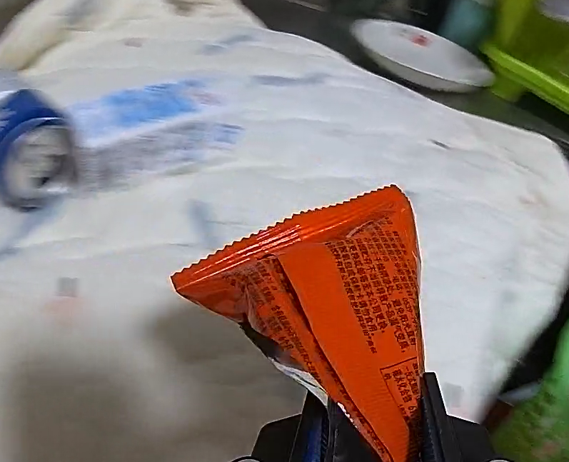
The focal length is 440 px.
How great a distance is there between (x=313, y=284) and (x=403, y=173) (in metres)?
0.25

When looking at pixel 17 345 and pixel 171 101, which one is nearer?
pixel 17 345

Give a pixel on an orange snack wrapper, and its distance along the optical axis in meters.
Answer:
[329, 299], 0.105 meters

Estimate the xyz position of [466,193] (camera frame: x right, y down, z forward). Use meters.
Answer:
(0.145, -0.032, 0.333)

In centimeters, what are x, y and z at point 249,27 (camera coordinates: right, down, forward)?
(-5.3, -25.3, 50.9)

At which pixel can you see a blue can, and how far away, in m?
[22,149], 0.222 m

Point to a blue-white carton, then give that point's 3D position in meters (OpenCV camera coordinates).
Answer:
(149, 128), at (-0.085, -0.063, 0.260)

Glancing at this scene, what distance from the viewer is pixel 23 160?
227 millimetres

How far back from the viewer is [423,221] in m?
0.30

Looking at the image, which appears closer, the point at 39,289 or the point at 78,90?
the point at 39,289

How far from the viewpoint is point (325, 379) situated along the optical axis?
0.309 ft

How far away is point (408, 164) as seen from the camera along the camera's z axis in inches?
13.61

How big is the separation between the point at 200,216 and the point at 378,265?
17.5cm

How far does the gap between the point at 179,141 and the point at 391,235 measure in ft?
0.63

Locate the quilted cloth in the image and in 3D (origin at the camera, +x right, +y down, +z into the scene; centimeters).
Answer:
(15, 350), at (-14.3, 5.5, 19.2)

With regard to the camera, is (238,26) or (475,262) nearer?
(475,262)

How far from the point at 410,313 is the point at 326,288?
0.083 feet

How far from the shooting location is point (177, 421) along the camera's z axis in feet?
0.60

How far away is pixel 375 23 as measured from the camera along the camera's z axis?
548 millimetres

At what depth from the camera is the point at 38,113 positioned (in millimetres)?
233

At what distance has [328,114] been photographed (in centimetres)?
38.2
